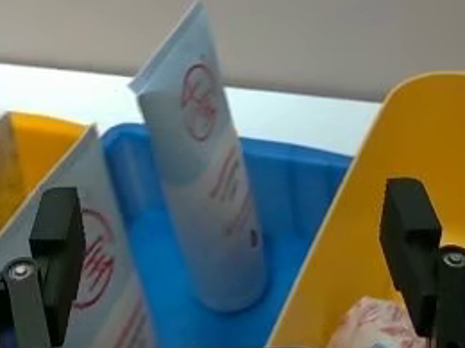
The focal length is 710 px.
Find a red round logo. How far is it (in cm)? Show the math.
Pixel: (197, 90)
Opposite edges: (199, 63), (199, 140)
Size in the image = 140 − 63 = 77 px
True size ≈ 3.6 cm
Distance = focal length × true size / size in the image = 710 × 3.6 / 77 = 33.2 cm
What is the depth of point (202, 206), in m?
0.343
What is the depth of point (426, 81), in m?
0.361
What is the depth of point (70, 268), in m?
0.167
